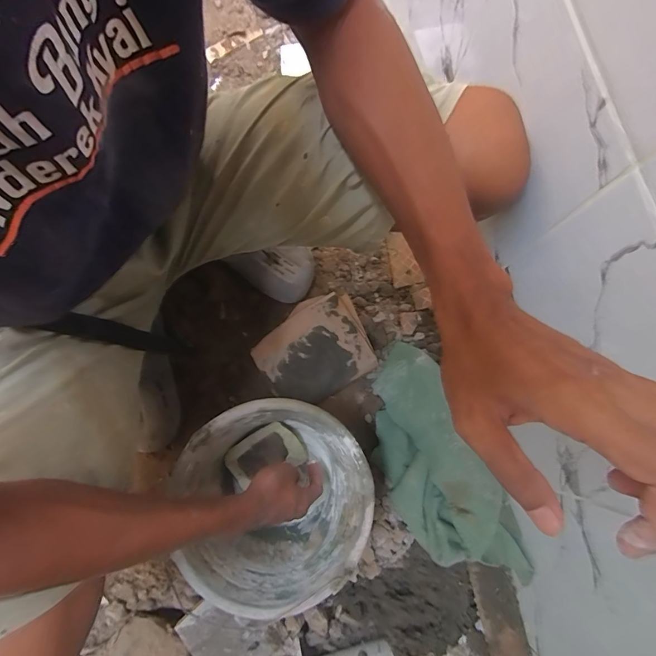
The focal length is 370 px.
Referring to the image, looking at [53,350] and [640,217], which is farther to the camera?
[53,350]

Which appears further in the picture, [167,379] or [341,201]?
[167,379]

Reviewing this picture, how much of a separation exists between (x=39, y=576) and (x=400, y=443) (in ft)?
1.505

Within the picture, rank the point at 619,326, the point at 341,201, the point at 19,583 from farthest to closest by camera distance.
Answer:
the point at 341,201, the point at 619,326, the point at 19,583

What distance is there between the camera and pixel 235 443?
570 millimetres

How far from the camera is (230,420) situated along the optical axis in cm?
47.6

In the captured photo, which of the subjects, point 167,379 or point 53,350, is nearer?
point 53,350

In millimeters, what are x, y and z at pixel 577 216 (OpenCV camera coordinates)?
(205, -92, 305)

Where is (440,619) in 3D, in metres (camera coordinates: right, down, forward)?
(0.173, 0.450, 0.574)

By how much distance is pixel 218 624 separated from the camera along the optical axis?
1.839 ft

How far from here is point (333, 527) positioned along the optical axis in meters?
0.532

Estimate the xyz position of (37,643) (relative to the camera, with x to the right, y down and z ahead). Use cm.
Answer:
(-23.4, 25.4, 30.0)

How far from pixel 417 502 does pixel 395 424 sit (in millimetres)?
119

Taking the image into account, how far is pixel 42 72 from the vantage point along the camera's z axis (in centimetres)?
17.2

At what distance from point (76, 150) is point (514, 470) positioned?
1.011ft

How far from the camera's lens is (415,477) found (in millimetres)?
567

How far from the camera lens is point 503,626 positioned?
55.5 cm

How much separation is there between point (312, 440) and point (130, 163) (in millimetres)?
465

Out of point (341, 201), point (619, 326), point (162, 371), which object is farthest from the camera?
point (162, 371)

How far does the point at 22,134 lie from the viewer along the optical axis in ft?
0.597

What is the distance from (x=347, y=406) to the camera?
0.642 m

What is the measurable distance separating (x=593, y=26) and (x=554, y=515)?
0.337m

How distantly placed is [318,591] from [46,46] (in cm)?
54.1
